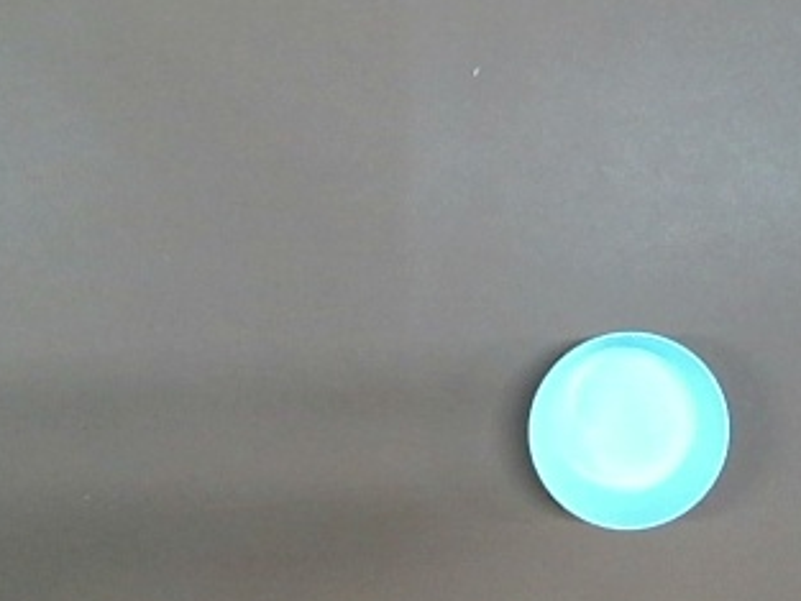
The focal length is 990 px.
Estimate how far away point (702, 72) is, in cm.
60.0
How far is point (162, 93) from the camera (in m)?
0.602
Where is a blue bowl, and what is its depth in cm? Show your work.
Position in the image: (630, 428)
Edges: (528, 432), (730, 432)
Apparent span = 730 - 528 = 202 px
Real span: about 12.2 cm
Depth = focal length * real span / apparent span = 990 * 12.2 / 202 = 59.8 cm
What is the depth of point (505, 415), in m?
0.620
